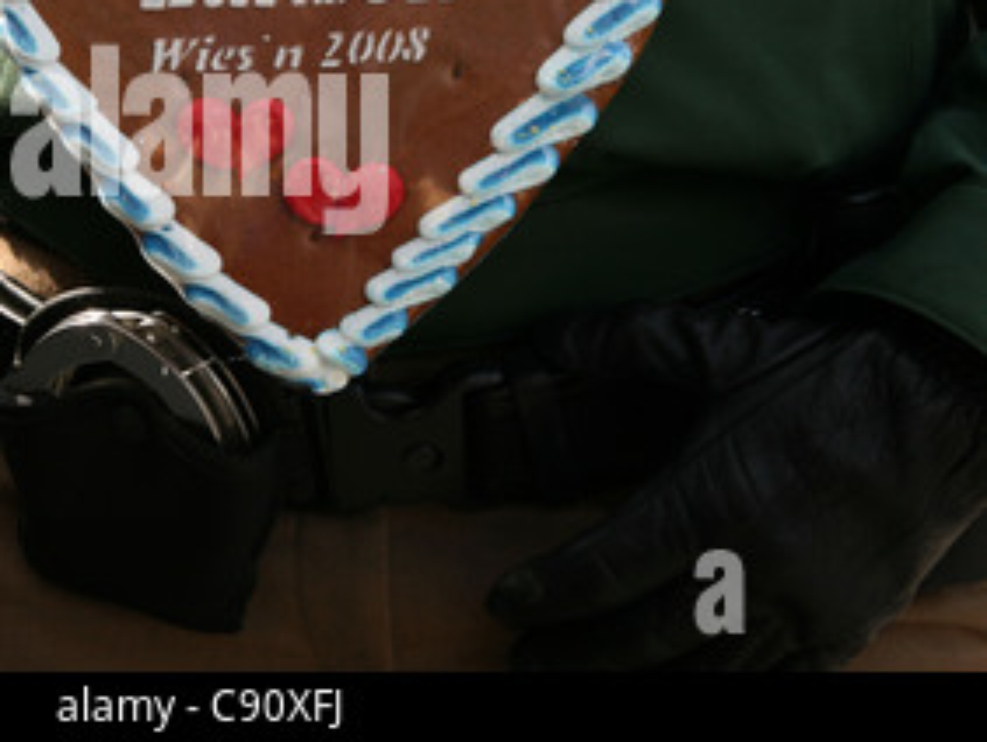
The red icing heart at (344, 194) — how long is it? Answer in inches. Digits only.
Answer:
1.5
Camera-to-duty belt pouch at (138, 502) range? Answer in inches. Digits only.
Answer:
42.0
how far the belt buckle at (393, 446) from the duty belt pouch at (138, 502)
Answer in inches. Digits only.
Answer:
3.6
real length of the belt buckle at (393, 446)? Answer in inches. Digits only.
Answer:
2.7
